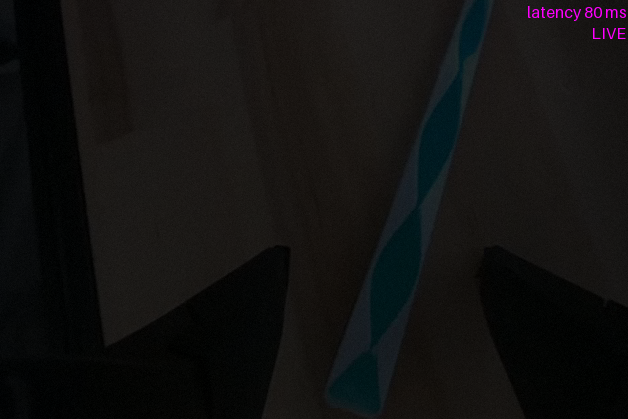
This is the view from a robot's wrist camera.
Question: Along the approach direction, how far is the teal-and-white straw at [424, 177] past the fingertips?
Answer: about 9 millimeters

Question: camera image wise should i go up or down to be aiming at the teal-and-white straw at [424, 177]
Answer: up

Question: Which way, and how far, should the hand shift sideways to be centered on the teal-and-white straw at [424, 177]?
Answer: 8 millimeters right

